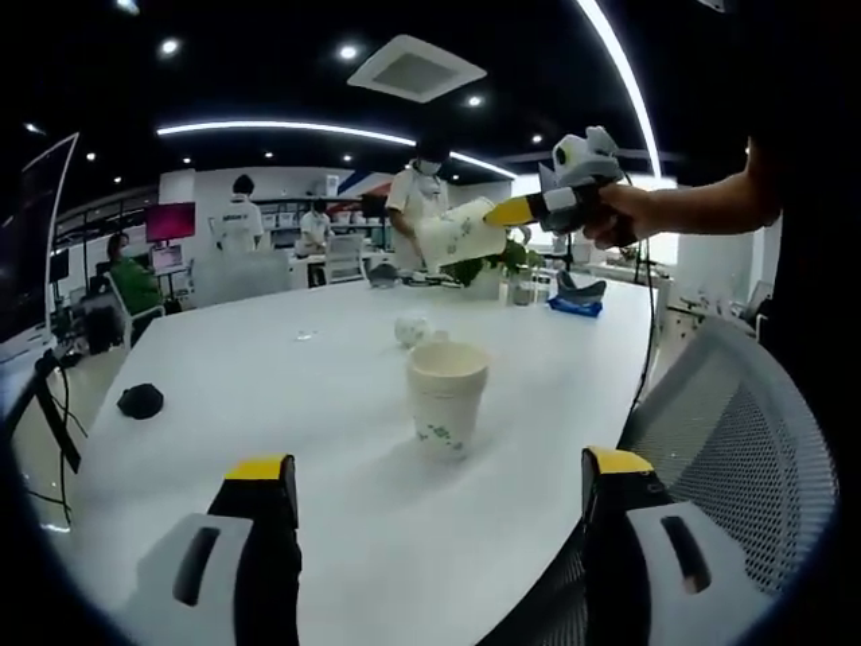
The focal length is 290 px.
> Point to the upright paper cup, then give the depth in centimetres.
(445, 395), 22.2 centimetres
